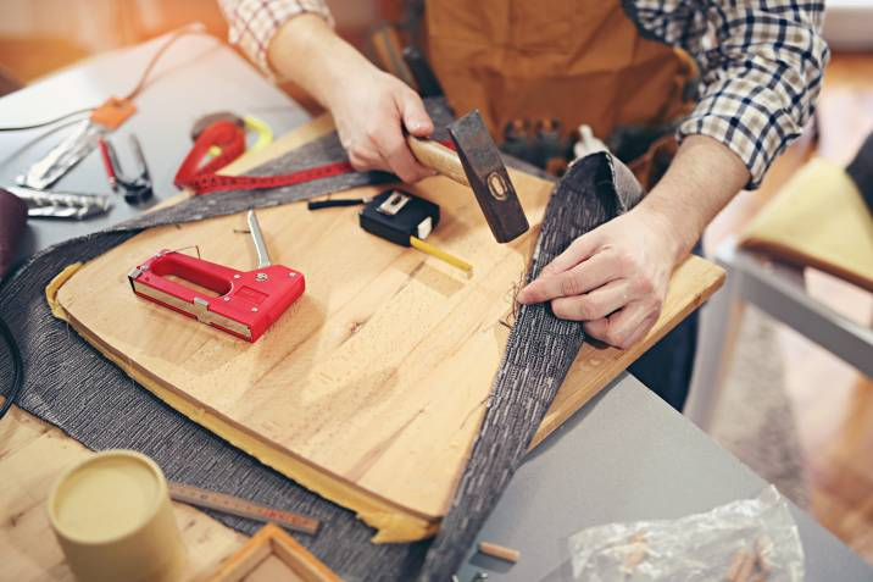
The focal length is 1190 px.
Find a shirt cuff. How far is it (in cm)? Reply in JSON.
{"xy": [744, 123], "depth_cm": 111.9}
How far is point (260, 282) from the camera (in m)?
1.008
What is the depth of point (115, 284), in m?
1.029
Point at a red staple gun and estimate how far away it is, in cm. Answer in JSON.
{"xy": [229, 286], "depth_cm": 100.5}
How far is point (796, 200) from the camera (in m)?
1.415
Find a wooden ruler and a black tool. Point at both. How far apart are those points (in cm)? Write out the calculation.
Wooden ruler: at (242, 508), depth ≈ 89.4 cm
Black tool: at (477, 173), depth ≈ 98.6 cm
Gap in the image plane ≈ 31.5 cm
Depth gap = 98.6 - 89.4 = 9.2 cm
Straight-line distance = sqrt(gap in the image plane^2 + depth gap^2) = sqrt(31.5^2 + 9.2^2) = 32.8 cm
